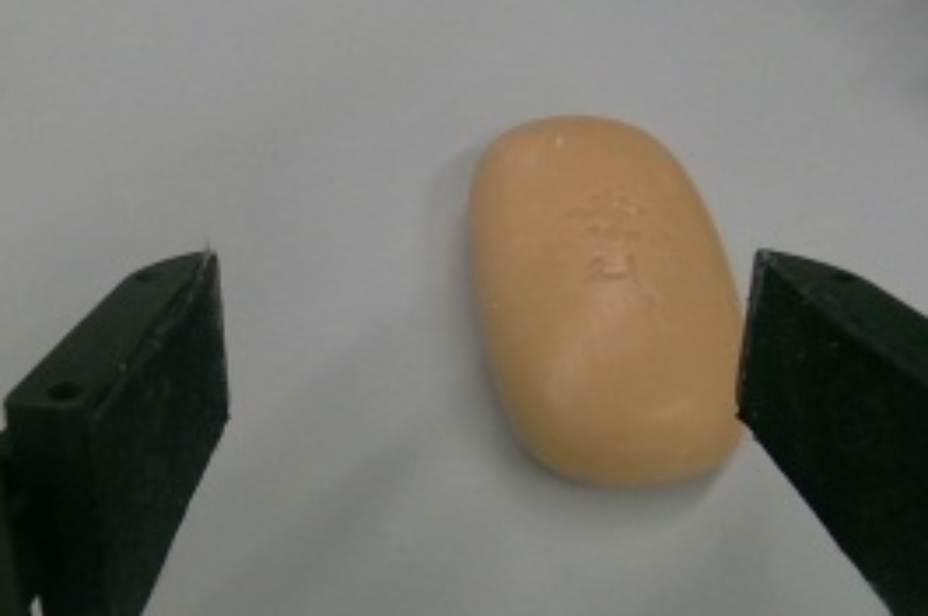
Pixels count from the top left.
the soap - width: 5.6 cm
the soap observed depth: 15.8 cm
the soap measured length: 8.8 cm
